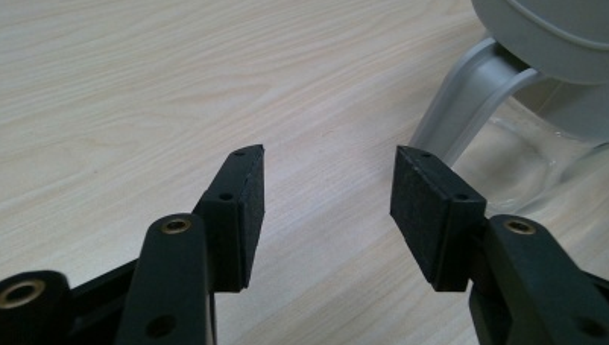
> Of the spot at pixel 245,76 and the spot at pixel 366,216, which is a longer way from the camera?
A: the spot at pixel 245,76 B: the spot at pixel 366,216
A: the spot at pixel 245,76
> Please compute the straight-line distance between the spot at pixel 594,225 and the spot at pixel 350,132.
A: 14.8 cm B: 24.2 cm
A: 14.8 cm
> Please tell me the depth of the spot at pixel 594,225 as seen from the camera.
A: 31.1 cm B: 18.2 cm
B: 18.2 cm
> What's the depth of the spot at pixel 138,116 in this frame?
A: 35.5 cm B: 20.9 cm
B: 20.9 cm
> the depth at the spot at pixel 350,132?
A: 21.2 cm B: 39.3 cm C: 11.5 cm
A: 21.2 cm
> The spot at pixel 274,243: less than 36 cm from camera?
A: Yes B: No
A: Yes
